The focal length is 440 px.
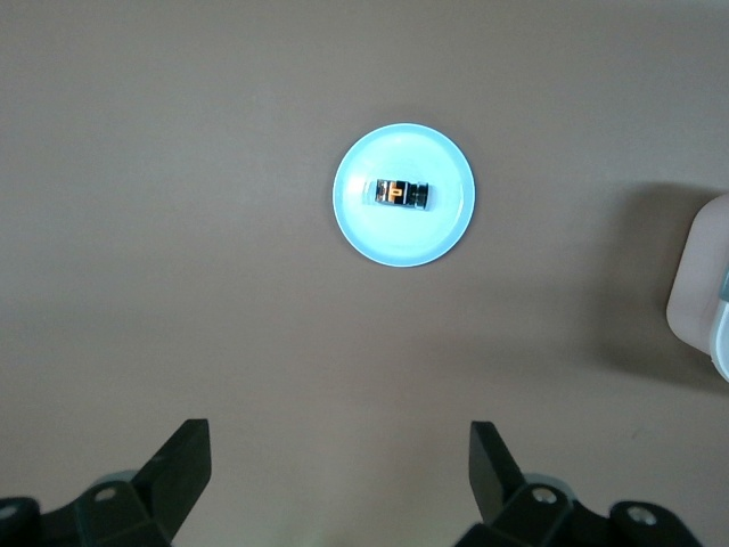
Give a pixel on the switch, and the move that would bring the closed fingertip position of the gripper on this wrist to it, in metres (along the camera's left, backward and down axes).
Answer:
(395, 192), offset (-0.045, -0.396, -0.172)

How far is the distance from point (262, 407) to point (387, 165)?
0.393 meters

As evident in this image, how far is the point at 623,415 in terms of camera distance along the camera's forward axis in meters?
0.604

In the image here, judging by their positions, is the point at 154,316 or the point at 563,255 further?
the point at 154,316

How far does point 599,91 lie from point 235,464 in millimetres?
730

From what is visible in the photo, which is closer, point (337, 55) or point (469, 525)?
point (337, 55)

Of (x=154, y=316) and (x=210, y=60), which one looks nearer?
(x=210, y=60)

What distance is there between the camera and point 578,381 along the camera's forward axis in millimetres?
605

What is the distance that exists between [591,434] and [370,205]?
17.41 inches

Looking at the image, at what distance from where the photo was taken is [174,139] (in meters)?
0.615

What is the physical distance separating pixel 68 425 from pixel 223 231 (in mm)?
408

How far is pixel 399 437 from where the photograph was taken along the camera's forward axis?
0.641m

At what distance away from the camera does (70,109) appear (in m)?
0.625

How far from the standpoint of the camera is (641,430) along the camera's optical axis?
1.983 ft

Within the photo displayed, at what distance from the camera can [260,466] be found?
2.194ft

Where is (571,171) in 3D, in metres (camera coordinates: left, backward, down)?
(-0.264, -0.570, -0.139)

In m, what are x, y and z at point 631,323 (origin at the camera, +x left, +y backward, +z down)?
(-0.353, -0.587, 0.060)

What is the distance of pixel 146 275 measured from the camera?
0.646 m
